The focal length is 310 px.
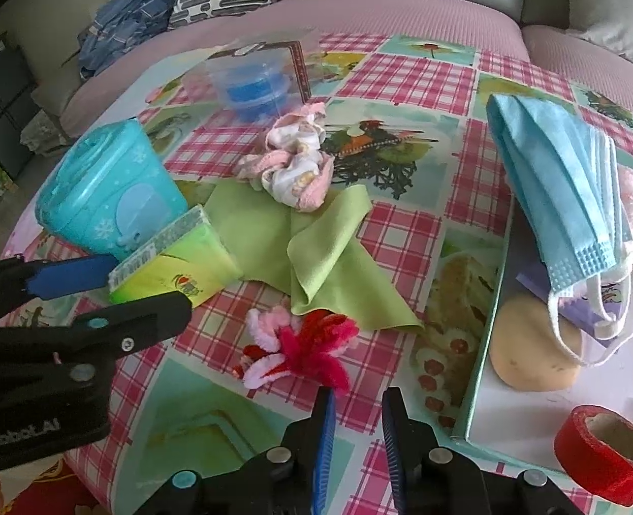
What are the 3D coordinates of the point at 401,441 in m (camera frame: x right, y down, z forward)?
(0.024, 0.052, 0.076)

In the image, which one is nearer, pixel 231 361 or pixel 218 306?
pixel 231 361

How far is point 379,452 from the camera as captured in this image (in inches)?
4.43

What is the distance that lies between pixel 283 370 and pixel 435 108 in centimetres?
23.9

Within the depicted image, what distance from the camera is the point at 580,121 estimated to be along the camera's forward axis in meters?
0.10

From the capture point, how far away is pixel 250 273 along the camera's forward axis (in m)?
0.17

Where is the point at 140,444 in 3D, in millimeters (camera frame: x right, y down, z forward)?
(-102, 95, 129)

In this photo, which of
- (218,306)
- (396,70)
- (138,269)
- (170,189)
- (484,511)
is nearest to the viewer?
(484,511)

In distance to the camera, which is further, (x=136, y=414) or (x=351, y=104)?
(x=351, y=104)

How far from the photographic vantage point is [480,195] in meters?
0.17

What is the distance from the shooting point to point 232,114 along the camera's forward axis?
11.39 inches

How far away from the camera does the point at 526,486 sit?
48mm

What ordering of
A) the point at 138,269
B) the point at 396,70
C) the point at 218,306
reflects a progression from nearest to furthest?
the point at 138,269, the point at 218,306, the point at 396,70

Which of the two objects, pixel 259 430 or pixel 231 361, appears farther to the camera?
pixel 231 361

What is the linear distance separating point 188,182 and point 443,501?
0.26 m

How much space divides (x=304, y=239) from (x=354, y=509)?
0.13 m

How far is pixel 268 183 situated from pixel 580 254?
6.22 inches

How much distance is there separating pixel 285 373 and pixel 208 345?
0.05m

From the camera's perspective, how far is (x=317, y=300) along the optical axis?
14.4 cm

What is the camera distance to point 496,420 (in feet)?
0.35

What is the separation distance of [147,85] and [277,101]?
14.60 inches

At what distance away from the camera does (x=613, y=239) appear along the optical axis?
0.286ft

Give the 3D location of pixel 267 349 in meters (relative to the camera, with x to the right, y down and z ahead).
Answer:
(-0.022, 0.039, 0.130)
